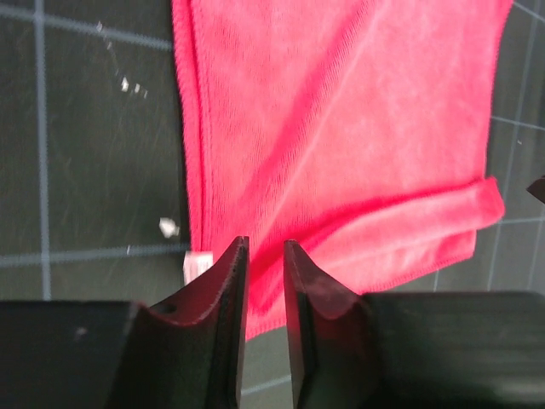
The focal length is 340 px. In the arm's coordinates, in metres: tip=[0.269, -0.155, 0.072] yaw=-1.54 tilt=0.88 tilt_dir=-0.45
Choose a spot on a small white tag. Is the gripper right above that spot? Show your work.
Small white tag: pixel (197, 262)
Spot straight below the gripper: (222, 228)
Error right in the picture ≈ -0.015 m
Error up in the picture ≈ -0.019 m
Picture right, in the arm's axes = (cos(yaw), sin(yaw)) = (cos(-1.54), sin(-1.54)) = (0.031, -1.000)
Picture up, in the arm's axes = (-sin(yaw), cos(yaw)) = (1.000, 0.031)
Move = error right × picture right + error up × picture up = -0.015 × (0.031, -1.000) + (-0.019) × (1.000, 0.031) = (-0.019, 0.014) m
Target = tip + move = (0.269, -0.155) + (-0.019, 0.014) = (0.250, -0.141) m
Length of the move = √((-0.019)² + 0.014²) = 0.024 m
Lined up (within 0.02 m)? 0.024 ≥ 0.02, so no
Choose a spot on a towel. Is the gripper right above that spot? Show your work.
Towel: pixel (337, 115)
Spot straight below the gripper: (222, 228)
Error right in the picture ≈ 0.084 m
Error up in the picture ≈ 0.069 m
Picture right, in the arm's axes = (cos(yaw), sin(yaw)) = (cos(-1.54), sin(-1.54)) = (0.031, -1.000)
Picture up, in the arm's axes = (-sin(yaw), cos(yaw)) = (1.000, 0.031)
Move = error right × picture right + error up × picture up = 0.084 × (0.031, -1.000) + 0.069 × (1.000, 0.031) = (0.072, -0.082) m
Target = tip + move = (0.269, -0.155) + (0.072, -0.082) = (0.341, -0.237) m
Length of the move = √(0.072² + (-0.082)²) = 0.109 m
Lined up (within 0.02 m)? 0.109 ≥ 0.02, so no
